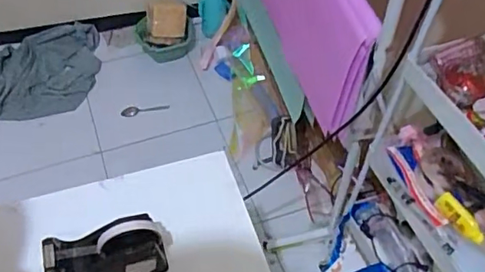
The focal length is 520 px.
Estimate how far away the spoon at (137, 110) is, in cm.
184.9
